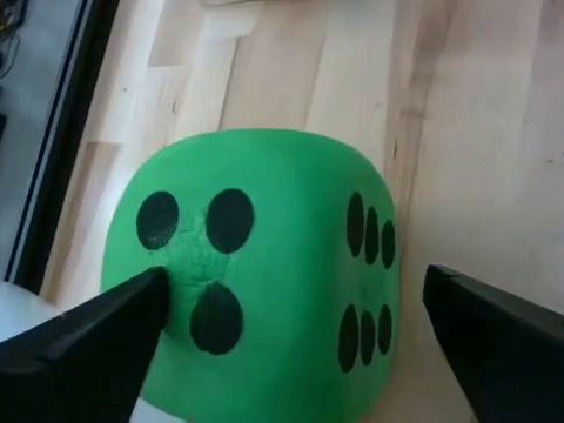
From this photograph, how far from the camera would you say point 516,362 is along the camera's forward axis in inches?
2.97

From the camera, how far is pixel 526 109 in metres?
0.136

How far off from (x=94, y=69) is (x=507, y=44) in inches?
9.92

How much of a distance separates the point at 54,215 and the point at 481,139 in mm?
257

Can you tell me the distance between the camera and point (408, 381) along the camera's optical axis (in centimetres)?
13.7

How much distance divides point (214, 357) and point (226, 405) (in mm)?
10

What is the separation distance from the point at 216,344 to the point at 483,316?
0.058 m

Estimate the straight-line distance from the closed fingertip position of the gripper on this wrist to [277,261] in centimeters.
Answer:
3.2

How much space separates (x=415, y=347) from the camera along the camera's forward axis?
138 millimetres

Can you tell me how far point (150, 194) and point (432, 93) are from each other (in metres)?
0.116

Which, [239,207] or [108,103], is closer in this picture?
[239,207]

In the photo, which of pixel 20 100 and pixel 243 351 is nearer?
pixel 243 351

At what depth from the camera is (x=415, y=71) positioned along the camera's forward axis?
0.516 feet

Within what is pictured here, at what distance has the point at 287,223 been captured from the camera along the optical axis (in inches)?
3.17

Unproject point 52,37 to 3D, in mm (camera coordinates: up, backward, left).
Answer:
(974, -2053, 1284)

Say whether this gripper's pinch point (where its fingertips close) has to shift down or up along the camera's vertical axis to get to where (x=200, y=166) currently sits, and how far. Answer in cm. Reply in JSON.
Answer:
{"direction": "up", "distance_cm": 3.1}

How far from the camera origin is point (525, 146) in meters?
0.134

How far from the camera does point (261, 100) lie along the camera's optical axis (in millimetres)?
191

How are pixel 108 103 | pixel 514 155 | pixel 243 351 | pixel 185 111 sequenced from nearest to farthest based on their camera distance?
pixel 243 351 → pixel 514 155 → pixel 185 111 → pixel 108 103

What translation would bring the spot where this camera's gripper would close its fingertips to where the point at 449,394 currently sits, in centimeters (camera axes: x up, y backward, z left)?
(-4.2, -2.1, -5.2)

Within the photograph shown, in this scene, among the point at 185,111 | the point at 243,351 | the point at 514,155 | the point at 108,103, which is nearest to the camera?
the point at 243,351

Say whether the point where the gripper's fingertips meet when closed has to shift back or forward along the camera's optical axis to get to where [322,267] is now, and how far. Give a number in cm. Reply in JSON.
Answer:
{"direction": "back", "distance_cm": 3.0}

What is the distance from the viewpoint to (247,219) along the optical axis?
0.084 metres

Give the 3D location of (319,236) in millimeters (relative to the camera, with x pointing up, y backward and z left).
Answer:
(-5, -81, -8)

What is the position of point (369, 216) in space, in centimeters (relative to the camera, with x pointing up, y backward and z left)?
(-0.1, -10.5, -2.4)

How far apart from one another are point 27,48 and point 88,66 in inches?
98.33

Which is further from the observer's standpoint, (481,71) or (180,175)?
(481,71)
